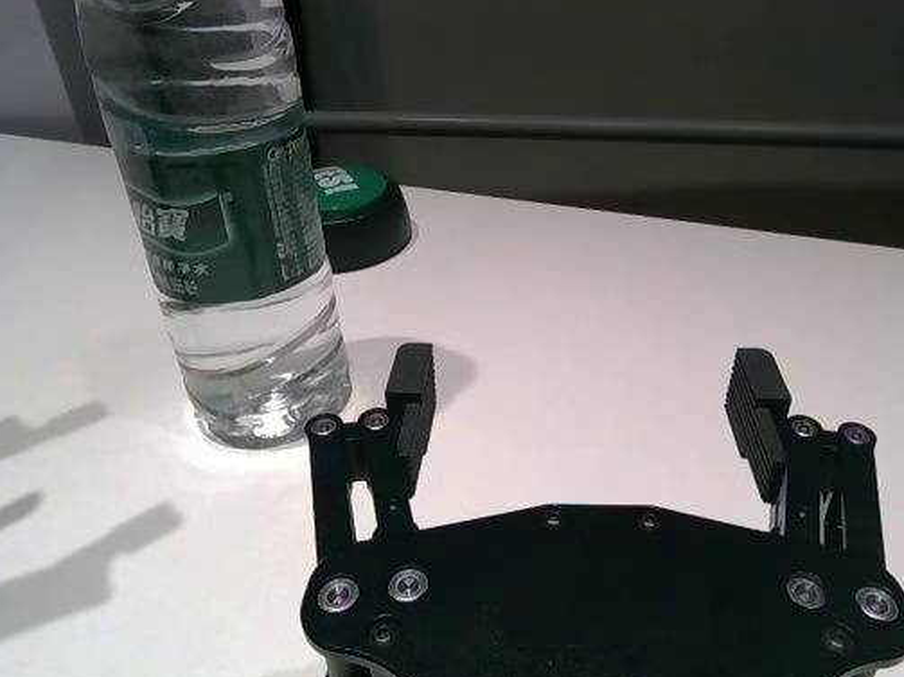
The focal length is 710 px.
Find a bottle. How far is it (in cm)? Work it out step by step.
Pixel: (186, 42)
Endpoints: (118, 160), (300, 113)
Size in pixels = √((300 − 118)² + (160 − 113)²) = 188 px
Real size ≈ 5.4 cm
Distance = focal length × real size ÷ size in pixels = 710 × 5.4 ÷ 188 = 20.4 cm
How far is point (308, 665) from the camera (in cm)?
19.6
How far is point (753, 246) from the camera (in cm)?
41.4
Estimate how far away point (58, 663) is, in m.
0.20
